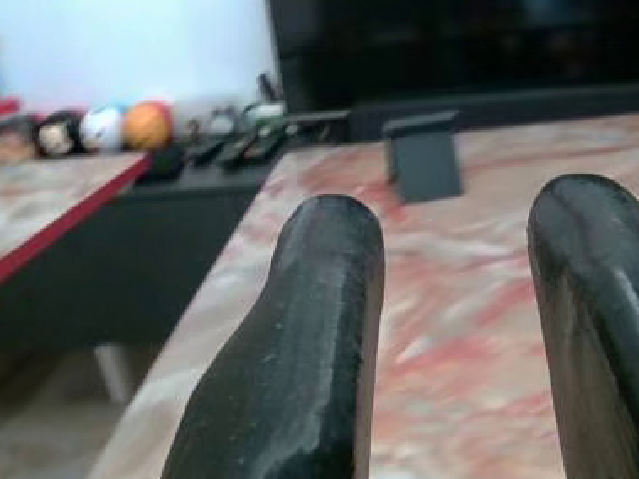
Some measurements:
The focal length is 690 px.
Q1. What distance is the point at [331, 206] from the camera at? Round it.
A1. Approximately 10 centimeters.

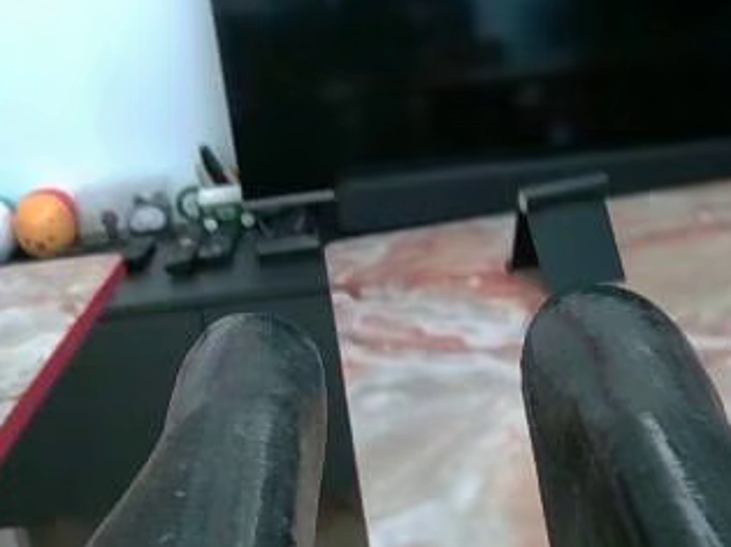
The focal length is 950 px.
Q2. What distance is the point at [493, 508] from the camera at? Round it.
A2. Approximately 45 centimeters.

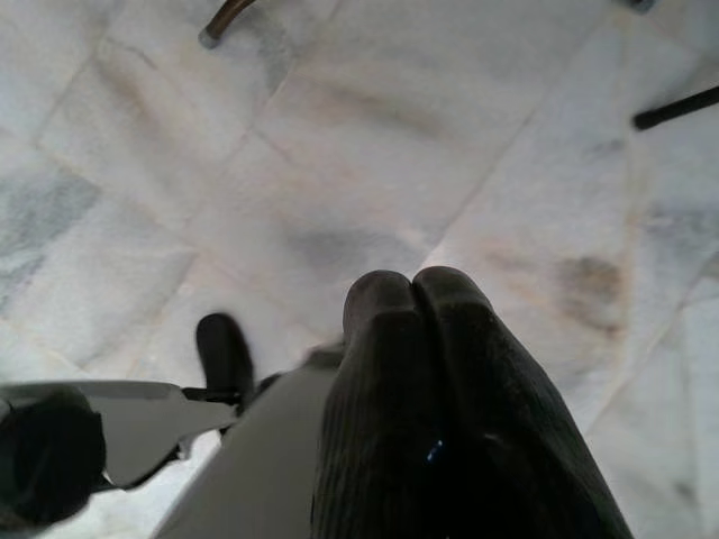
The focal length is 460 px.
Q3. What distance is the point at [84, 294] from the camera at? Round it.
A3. Approximately 66 centimeters.

